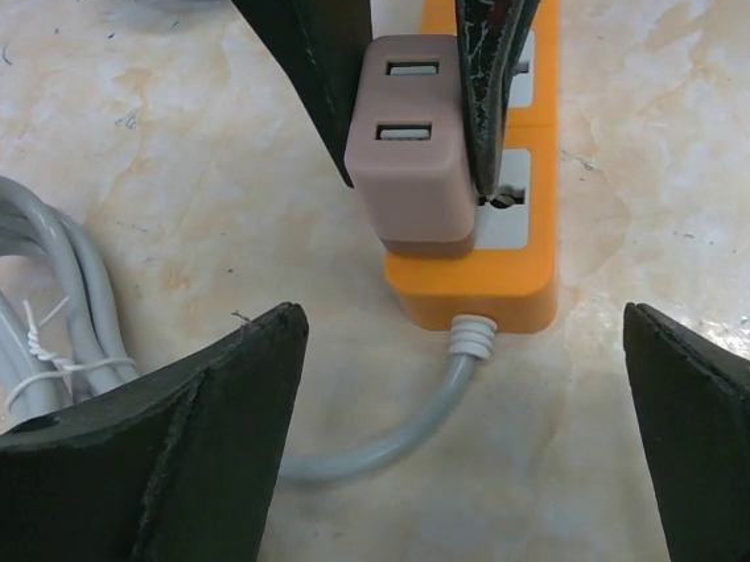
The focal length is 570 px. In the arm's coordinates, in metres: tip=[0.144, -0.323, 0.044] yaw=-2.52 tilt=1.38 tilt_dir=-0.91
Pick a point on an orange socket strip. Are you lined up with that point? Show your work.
Orange socket strip: at (497, 284)
Going straight down, the gripper lands at: (476, 344)
Gap right in the picture ~ 0.010 m
Gap up in the picture ~ 0.010 m
Picture right, in the arm's axes = (cos(yaw), sin(yaw)) = (cos(-2.52), sin(-2.52)) = (-0.813, -0.582)
Picture up, in the arm's axes = (-sin(yaw), cos(yaw)) = (0.582, -0.813)
Move = gap right * picture right + gap up * picture up = 0.010 * (-0.813, -0.582) + 0.010 * (0.582, -0.813) = (-0.002, -0.014) m
Target = tip + move = (0.144, -0.323) + (-0.002, -0.014) = (0.142, -0.337) m
Distance to move = sqrt((-0.002)**2 + (-0.014)**2) = 0.014 m
Lined up (within 0.02 m)? 0.014 < 0.02, so yes
